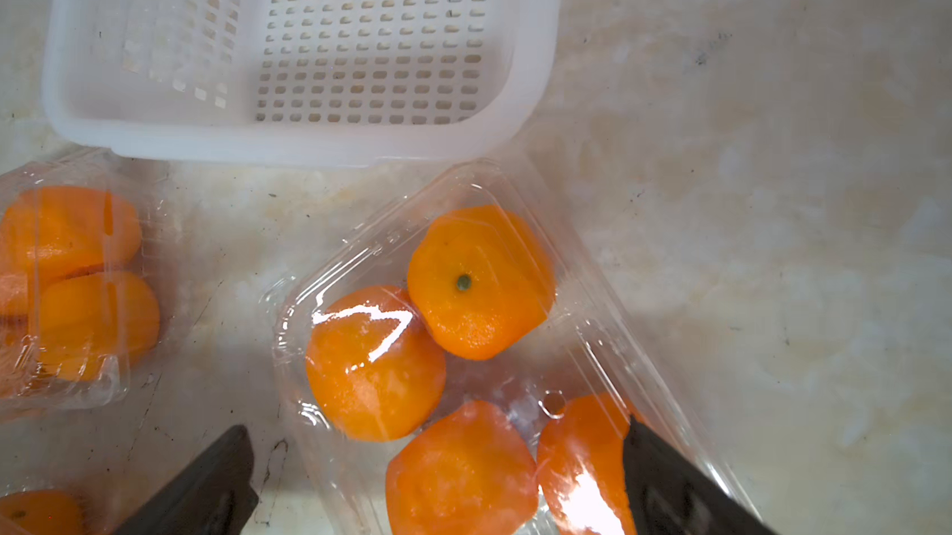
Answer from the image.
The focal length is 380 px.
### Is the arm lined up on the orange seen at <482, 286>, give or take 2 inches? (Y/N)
Y.

